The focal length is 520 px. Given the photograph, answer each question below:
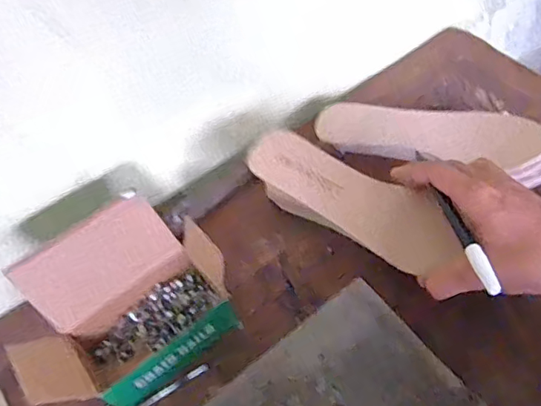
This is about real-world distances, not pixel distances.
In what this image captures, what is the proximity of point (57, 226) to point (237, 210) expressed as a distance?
0.17 meters

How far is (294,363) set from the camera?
17.14 inches

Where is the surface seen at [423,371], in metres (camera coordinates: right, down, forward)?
(0.123, 0.136, 0.397)

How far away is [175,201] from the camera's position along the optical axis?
1.965 ft

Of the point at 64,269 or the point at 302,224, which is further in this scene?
the point at 302,224

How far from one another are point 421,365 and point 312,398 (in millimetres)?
92

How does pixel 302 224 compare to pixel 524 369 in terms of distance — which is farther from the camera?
pixel 302 224

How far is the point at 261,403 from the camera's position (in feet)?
1.38

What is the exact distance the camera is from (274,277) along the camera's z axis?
0.50m

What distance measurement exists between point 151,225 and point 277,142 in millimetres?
135

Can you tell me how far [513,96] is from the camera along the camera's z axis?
1.909ft

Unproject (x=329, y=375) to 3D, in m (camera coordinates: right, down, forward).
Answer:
(0.049, 0.142, 0.418)

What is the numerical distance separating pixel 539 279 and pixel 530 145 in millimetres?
227

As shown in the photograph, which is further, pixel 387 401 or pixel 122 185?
pixel 122 185

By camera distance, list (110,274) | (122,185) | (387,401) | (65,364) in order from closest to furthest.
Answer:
(387,401) → (65,364) → (110,274) → (122,185)

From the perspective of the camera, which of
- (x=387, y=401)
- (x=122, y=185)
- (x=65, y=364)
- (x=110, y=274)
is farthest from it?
(x=122, y=185)

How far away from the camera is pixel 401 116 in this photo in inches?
21.31

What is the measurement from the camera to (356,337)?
429mm

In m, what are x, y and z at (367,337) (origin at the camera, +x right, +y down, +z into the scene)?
(0.083, 0.114, 0.426)

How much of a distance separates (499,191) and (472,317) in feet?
0.49

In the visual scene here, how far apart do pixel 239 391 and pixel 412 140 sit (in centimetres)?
30.5

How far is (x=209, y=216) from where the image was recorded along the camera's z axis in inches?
22.72

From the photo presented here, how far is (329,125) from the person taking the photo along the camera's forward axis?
0.56 metres
